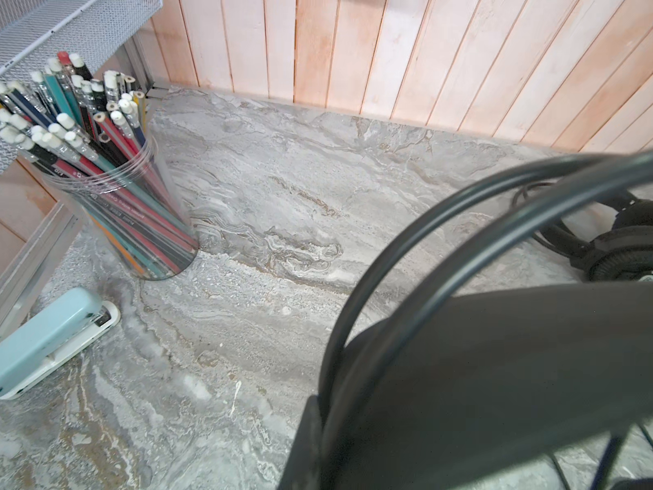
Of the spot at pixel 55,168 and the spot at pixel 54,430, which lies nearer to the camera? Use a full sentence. Of the spot at pixel 55,168 and the spot at pixel 54,430, the camera is closer to the spot at pixel 55,168.
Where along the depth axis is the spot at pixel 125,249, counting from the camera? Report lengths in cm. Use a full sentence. The picture puts the spot at pixel 125,249 at a depth of 27.3 cm.
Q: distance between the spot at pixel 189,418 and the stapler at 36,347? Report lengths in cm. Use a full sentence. The segment joining the spot at pixel 189,418 and the stapler at 36,347 has a length of 14.1 cm.
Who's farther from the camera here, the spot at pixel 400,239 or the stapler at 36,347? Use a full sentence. Ranking the spot at pixel 400,239 and the stapler at 36,347 by depth, the farther comes out as the stapler at 36,347.
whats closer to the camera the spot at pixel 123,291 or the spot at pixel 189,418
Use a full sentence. Measured from the camera, the closer of the spot at pixel 123,291 and the spot at pixel 189,418 is the spot at pixel 189,418.
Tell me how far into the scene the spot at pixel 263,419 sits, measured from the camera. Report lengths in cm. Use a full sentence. The depth of the spot at pixel 263,419 is 26.2 cm.
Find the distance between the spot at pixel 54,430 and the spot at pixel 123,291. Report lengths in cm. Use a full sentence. The distance from the spot at pixel 54,430 to the spot at pixel 123,291 is 12.6 cm.
